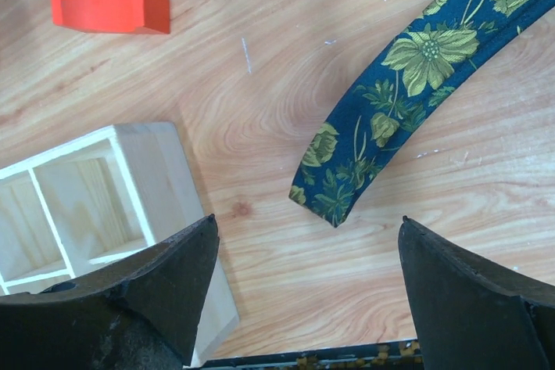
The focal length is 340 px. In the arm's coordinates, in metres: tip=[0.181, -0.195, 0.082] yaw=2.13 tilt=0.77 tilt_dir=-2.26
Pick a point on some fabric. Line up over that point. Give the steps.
Fabric: pixel (467, 25)
Going straight down, the gripper lands at: (334, 200)
Offset right in the image: about 0.065 m
Offset up in the image: about 0.094 m
Image right, in the arm's axes = (cos(yaw), sin(yaw)) = (cos(2.13), sin(2.13)) = (-0.531, 0.848)
Image up, in the arm's axes = (-sin(yaw), cos(yaw)) = (-0.848, -0.531)
Move = offset right * image right + offset up * image up = 0.065 * (-0.531, 0.848) + 0.094 * (-0.848, -0.531) = (-0.114, 0.005) m
Target = tip + move = (0.181, -0.195) + (-0.114, 0.005) = (0.067, -0.190) m
Distance to move = sqrt((-0.114)^2 + 0.005^2) = 0.114 m
Already lined up (within 0.02 m)? 0.114 >= 0.02, so no
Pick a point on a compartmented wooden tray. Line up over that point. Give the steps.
Compartmented wooden tray: pixel (96, 198)
Going straight down, the gripper lands at: (334, 200)
Offset right in the image: about -0.186 m
Offset up in the image: about -0.014 m
Image right, in the arm's axes = (cos(yaw), sin(yaw)) = (cos(2.13), sin(2.13)) = (-0.531, 0.848)
Image up, in the arm's axes = (-sin(yaw), cos(yaw)) = (-0.848, -0.531)
Move = offset right * image right + offset up * image up = -0.186 * (-0.531, 0.848) + (-0.014) * (-0.848, -0.531) = (0.111, -0.150) m
Target = tip + move = (0.181, -0.195) + (0.111, -0.150) = (0.292, -0.345) m
Distance to move = sqrt(0.111^2 + (-0.150)^2) = 0.187 m
Already lined up (within 0.02 m)? 0.187 >= 0.02, so no
